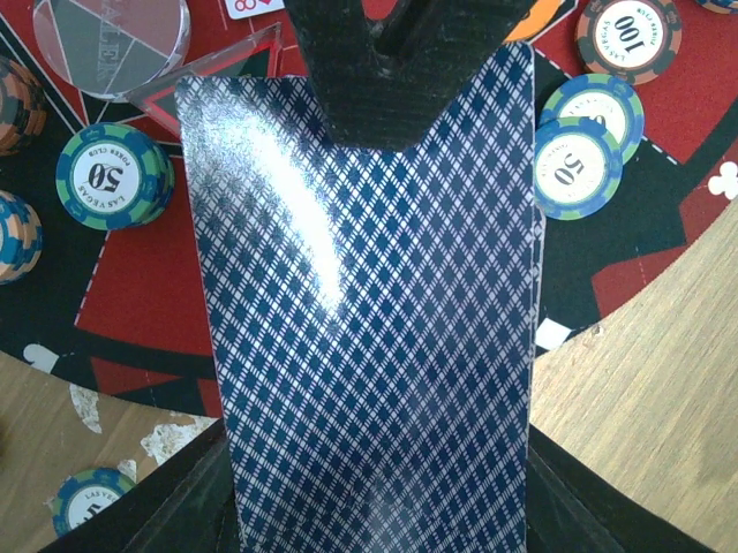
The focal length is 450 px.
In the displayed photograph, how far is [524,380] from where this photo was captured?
0.075 meters

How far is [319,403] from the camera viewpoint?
0.252ft

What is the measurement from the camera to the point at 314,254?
0.238 feet

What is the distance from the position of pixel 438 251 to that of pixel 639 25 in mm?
167

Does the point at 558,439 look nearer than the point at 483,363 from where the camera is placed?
No

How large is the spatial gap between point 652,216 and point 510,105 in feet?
0.477

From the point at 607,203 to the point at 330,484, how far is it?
0.527 ft

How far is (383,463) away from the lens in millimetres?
80

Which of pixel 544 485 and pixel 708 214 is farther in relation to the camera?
pixel 708 214

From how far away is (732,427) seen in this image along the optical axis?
186 mm

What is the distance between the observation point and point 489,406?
7.6 cm

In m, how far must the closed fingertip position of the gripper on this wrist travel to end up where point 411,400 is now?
0.023

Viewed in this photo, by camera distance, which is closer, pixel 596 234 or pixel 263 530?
pixel 263 530

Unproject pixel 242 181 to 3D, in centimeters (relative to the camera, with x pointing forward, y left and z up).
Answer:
(7.0, 1.9, 1.6)

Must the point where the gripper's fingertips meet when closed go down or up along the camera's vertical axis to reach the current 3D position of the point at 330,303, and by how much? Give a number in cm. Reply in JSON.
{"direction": "up", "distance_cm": 3.1}

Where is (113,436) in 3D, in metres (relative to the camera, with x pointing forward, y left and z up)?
(0.194, 0.110, -0.067)

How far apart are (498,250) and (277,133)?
0.039m

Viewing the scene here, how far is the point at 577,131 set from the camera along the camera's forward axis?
17.3cm

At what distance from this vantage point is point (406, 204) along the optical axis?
0.073 metres

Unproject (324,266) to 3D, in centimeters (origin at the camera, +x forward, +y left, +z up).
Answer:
(7.3, 0.7, 0.2)

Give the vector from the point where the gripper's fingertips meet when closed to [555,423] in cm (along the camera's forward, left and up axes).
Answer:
(9.3, -7.8, -2.5)

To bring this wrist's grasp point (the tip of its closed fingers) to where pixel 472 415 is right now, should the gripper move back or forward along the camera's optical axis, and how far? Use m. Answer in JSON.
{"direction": "back", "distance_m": 0.018}

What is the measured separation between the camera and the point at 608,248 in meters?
0.183

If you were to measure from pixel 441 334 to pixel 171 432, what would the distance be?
6.39 inches

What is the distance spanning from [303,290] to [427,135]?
1.24 inches
